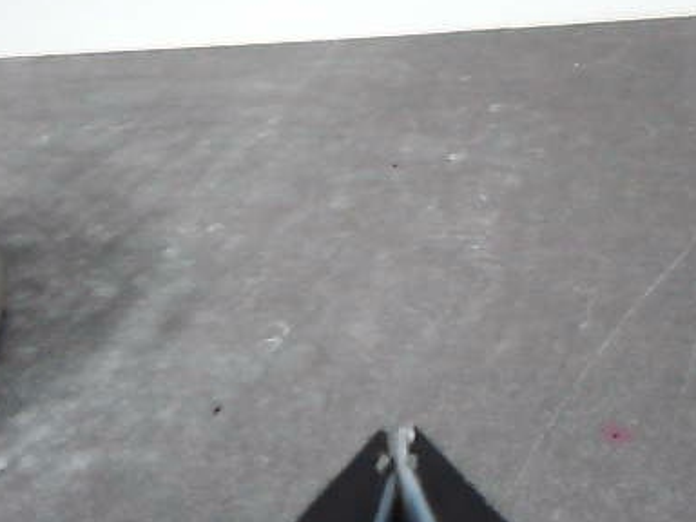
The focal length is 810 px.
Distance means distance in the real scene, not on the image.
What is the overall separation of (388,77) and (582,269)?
33.3 centimetres

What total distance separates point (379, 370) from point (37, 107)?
501 mm

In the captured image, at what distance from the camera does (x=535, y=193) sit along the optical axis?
46.1cm

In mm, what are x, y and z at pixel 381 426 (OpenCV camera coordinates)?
(13, 64, 314)

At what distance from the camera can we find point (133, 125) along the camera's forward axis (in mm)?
649

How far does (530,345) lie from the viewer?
342 millimetres

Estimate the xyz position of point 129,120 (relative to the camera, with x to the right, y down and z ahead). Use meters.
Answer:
(-0.171, -0.110, 0.662)

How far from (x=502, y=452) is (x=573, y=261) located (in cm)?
13.3

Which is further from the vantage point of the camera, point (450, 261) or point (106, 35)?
point (106, 35)

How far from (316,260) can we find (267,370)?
9.1 cm

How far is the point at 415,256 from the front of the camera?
42.0 centimetres

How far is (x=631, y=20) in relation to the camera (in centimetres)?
71.1

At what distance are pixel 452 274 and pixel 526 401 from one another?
0.101 m

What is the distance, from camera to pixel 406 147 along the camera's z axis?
54.1 centimetres

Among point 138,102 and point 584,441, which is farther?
point 138,102

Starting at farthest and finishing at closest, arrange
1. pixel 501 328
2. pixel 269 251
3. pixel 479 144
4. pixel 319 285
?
pixel 479 144
pixel 269 251
pixel 319 285
pixel 501 328

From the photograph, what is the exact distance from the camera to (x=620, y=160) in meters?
0.479

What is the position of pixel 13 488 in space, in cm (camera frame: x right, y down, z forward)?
(-12.6, 8.6, 31.6)

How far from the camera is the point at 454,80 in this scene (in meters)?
0.640

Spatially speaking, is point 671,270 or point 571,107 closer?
point 671,270

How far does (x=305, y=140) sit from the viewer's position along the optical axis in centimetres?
57.8

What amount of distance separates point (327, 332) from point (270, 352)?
2.7cm

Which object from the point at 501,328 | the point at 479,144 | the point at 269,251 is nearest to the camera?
the point at 501,328
